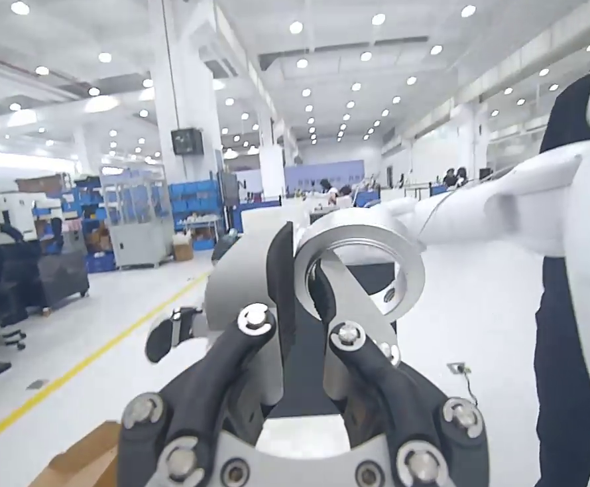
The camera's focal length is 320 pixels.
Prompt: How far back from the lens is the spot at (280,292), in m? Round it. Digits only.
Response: 0.12

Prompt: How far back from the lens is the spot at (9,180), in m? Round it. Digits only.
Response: 6.82

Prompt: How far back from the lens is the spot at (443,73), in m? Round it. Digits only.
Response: 8.15

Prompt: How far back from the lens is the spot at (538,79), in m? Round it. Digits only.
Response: 7.14

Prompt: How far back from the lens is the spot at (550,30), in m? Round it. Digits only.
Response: 6.32

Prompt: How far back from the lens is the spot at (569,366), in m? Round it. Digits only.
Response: 0.73

